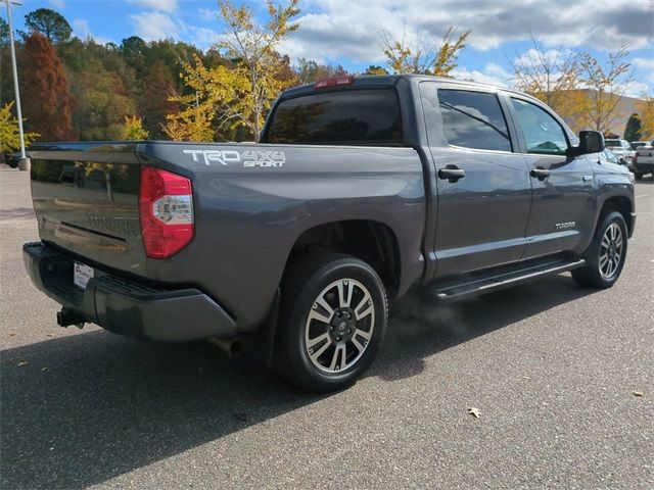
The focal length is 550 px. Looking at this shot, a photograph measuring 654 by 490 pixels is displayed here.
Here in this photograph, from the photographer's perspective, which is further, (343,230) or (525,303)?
(525,303)

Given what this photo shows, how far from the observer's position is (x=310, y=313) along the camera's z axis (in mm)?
3170

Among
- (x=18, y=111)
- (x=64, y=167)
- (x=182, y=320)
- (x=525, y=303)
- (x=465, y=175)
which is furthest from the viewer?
(x=18, y=111)

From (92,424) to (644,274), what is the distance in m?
6.31

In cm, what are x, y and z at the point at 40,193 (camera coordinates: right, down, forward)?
(-186, -34, 361)

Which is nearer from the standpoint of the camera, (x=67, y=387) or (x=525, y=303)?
(x=67, y=387)

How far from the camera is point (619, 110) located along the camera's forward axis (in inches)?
1236

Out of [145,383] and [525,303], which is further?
[525,303]

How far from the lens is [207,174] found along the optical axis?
104 inches

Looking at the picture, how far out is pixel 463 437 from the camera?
2.87 metres

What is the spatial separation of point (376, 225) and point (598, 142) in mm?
2796

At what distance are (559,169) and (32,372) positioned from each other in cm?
443

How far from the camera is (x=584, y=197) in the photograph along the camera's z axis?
5207 mm

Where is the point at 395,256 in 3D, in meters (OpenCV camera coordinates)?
(0.45, 0.08, 3.65)

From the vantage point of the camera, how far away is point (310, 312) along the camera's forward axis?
317 cm

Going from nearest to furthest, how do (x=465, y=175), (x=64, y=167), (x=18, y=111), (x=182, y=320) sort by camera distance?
(x=182, y=320) < (x=64, y=167) < (x=465, y=175) < (x=18, y=111)

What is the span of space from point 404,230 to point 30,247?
2.47 meters

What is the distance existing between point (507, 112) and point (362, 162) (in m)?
1.91

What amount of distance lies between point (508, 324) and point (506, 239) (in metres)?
0.79

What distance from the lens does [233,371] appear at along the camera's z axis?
3.69 metres

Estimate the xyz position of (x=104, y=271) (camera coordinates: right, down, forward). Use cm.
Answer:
(-122, 14, 305)

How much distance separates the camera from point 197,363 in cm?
378

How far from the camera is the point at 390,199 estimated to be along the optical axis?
11.3 ft
